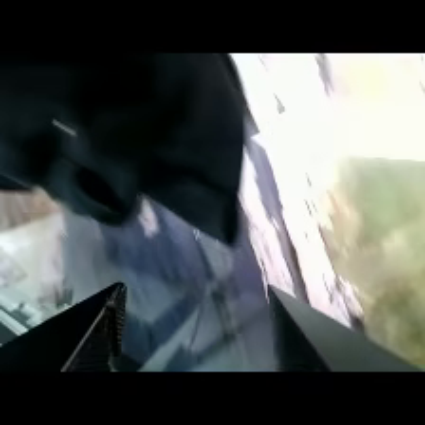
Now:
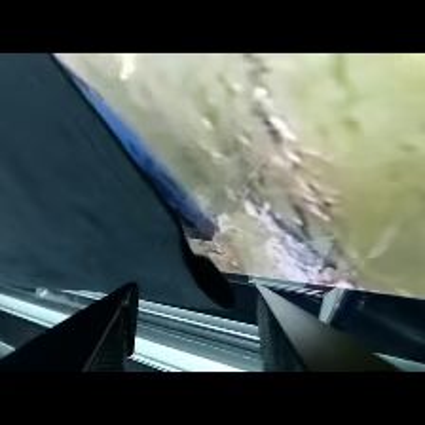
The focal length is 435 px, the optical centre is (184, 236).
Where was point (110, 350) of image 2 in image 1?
on the gripper
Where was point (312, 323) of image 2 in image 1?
on the gripper
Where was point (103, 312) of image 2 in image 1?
on the gripper
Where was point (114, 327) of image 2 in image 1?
on the gripper
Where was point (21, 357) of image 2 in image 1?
on the gripper
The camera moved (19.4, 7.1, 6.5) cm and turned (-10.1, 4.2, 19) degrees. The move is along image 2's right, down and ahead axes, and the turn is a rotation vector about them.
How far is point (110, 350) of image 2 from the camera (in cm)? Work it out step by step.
In image 1: it moves with the camera, so can't triangulate
Depth by eye ~ 12.9 cm
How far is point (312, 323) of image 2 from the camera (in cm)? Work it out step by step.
In image 1: it moves with the camera, so can't triangulate
Depth by eye ~ 12.8 cm
